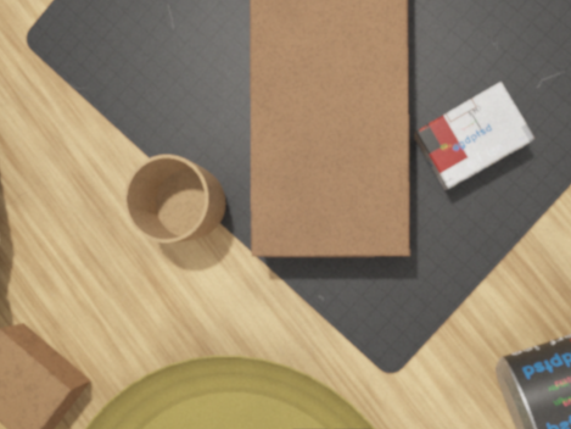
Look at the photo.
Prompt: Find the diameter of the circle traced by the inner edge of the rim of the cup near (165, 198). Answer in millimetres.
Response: about 44 mm

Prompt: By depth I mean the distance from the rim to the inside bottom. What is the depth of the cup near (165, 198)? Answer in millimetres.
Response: about 37 mm

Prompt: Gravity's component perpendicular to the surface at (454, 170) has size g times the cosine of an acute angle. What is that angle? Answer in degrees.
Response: about 0 deg

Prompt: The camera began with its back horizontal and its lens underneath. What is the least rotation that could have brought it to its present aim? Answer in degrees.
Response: about 10 deg

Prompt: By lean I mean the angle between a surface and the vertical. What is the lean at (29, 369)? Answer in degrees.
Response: about 90 deg

